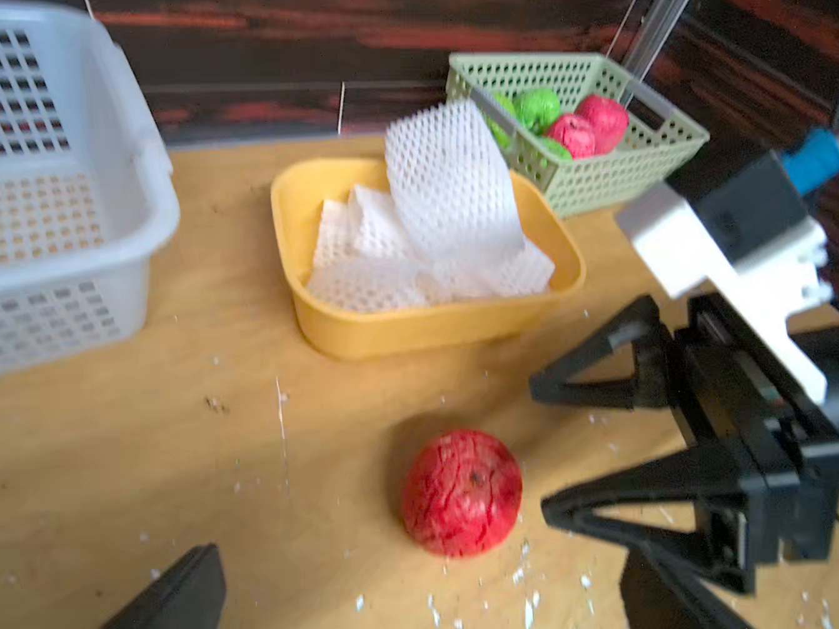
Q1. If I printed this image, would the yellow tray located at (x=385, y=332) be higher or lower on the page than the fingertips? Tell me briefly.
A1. In the image, the yellow tray located at (x=385, y=332) appears higher than the fingertips.

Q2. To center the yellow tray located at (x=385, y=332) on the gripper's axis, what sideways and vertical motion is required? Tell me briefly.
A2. Shift 2.1 centimeters to the left and 5.0 centimeters down.

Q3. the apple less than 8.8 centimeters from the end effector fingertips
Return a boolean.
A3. False

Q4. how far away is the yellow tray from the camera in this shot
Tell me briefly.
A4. 30.0 centimeters.

